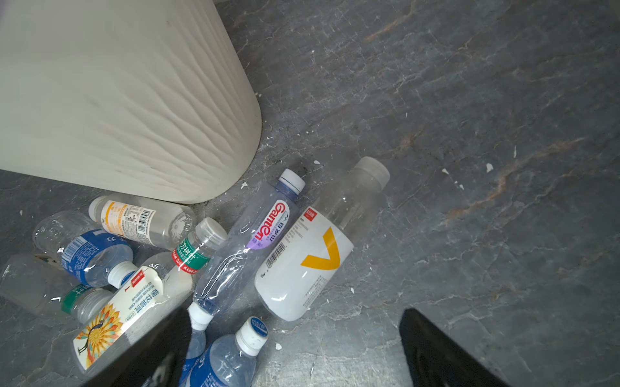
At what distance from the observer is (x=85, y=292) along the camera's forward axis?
0.294m

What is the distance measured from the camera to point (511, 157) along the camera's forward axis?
0.841 feet

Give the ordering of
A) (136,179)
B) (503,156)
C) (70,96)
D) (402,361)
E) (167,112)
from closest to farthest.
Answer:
(70,96), (167,112), (136,179), (402,361), (503,156)

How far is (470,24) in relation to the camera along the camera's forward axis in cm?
30.2

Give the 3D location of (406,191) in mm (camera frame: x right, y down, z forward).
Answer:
(139, -3, 273)

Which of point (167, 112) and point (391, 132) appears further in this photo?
point (391, 132)

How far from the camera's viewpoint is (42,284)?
29.3cm

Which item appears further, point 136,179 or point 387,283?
point 387,283

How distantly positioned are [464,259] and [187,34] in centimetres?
33.7

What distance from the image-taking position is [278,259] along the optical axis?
22.4 centimetres

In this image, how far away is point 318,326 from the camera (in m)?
0.262

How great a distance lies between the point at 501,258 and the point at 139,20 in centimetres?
37.4

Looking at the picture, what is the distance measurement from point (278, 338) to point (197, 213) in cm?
19.9

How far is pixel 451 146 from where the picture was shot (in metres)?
0.273

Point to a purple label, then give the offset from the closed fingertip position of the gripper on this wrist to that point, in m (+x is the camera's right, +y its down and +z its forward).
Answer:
(258,241), offset (-0.042, 0.001, 0.154)

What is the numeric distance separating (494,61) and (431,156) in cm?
14.9

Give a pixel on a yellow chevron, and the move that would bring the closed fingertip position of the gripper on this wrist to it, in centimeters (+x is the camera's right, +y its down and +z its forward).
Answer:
(307, 262), offset (1.2, 1.3, 12.0)

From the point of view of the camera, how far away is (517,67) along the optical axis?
277 millimetres

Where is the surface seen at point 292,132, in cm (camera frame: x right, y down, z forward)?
(-0.6, -8.6, 32.5)
